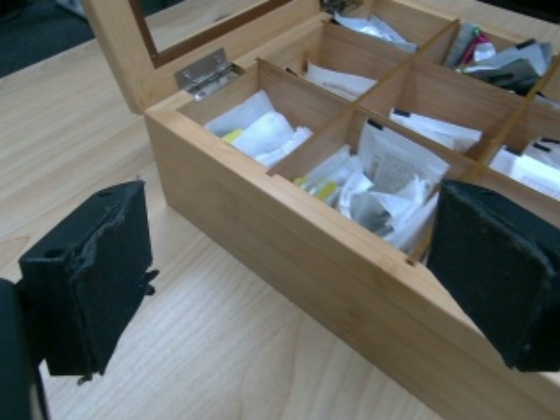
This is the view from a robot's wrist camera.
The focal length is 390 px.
If the small metal hinge were picked up and set down at the box located at (x=363, y=285), which way would it have moved across the image: left or right? Right.
Toward the small metal hinge, does the box located at (x=363, y=285) need to move up or down in the image? Up.
Is the small metal hinge more than 4 centimetres in width? True or false? False.
